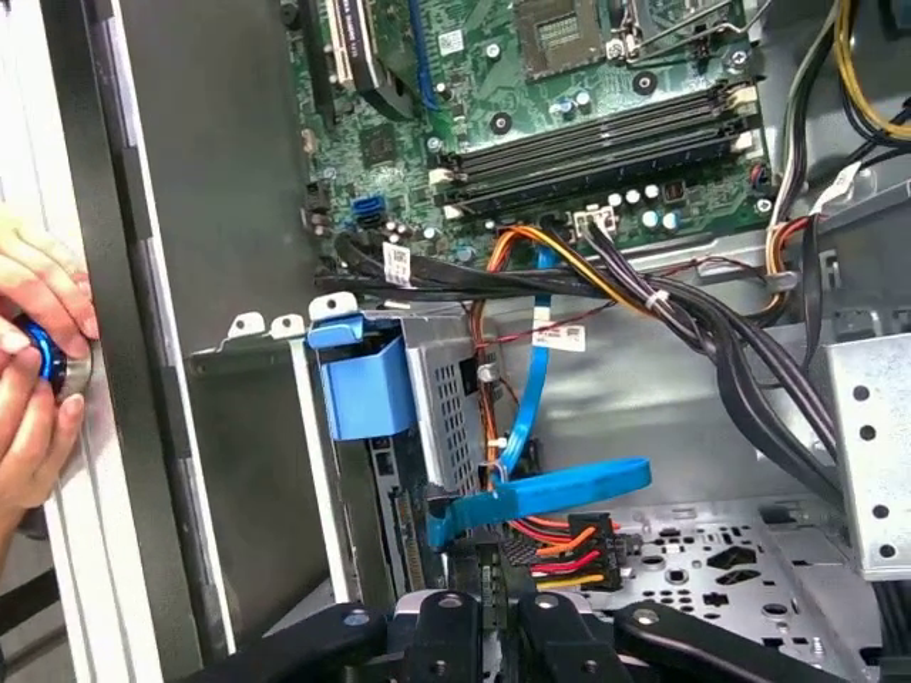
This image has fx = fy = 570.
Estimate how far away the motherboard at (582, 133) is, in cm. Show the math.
True size ≈ 24.8 cm
Opposite edges: (302, 133), (762, 133)
Size in pixels = 762 - 302 = 460 px
Distance = focal length · true size / size in pixels = 570 · 24.8 / 460 = 30.7 cm
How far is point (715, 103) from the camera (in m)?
0.267
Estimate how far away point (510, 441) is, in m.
0.258
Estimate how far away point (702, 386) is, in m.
0.302
